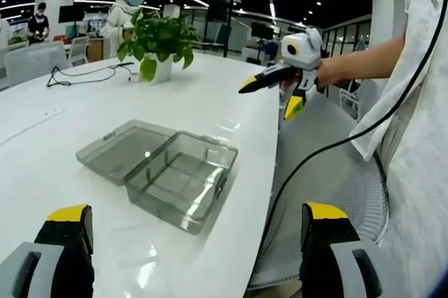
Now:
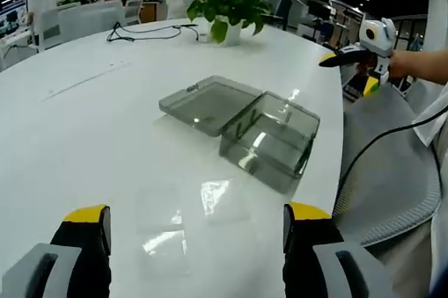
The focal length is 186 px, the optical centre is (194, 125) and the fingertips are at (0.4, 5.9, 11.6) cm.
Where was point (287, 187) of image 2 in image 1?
[199, 228]
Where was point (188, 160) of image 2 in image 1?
[102, 209]
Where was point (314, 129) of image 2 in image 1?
[230, 162]
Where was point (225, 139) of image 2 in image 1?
[130, 188]
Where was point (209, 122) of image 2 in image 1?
[116, 172]
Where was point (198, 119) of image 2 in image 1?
[108, 169]
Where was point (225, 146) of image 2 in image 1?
[133, 194]
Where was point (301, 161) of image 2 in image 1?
[211, 200]
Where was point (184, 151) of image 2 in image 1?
[98, 200]
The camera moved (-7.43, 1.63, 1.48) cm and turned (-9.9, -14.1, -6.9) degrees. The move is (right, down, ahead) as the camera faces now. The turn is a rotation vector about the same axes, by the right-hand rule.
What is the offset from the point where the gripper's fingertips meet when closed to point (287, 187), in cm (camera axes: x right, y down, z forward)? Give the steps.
Same point in image 1: (199, 228)
Lens distortion: too large to triangulate
Estimated depth ≈ 20.2 cm
Right of the camera ≈ 11.6 cm
Down from the camera ≈ 7.8 cm
Offset = (right, down, depth) − fingertips = (11.6, 7.8, 20.2) − (0.4, 5.9, 11.6) = (11.2, 1.9, 8.6) cm
Would the fingertips close on that exact spot? no
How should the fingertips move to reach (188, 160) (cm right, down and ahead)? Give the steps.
Same point in image 1: (102, 209)
Lens distortion: too large to triangulate
Estimated depth ≈ 24.7 cm
Right of the camera = (x − centre x) × depth ÷ focal length = (188 − 194) × 24.7 ÷ 186 = -0.8 cm
Down from the camera = (y − centre y) × depth ÷ focal length = (160 − 125) × 24.7 ÷ 186 = 4.6 cm
Offset = (right, down, depth) − fingertips = (-0.8, 4.6, 24.7) − (0.4, 5.9, 11.6) = (-1.2, -1.3, 13.1) cm
Would the fingertips close on that exact spot? no
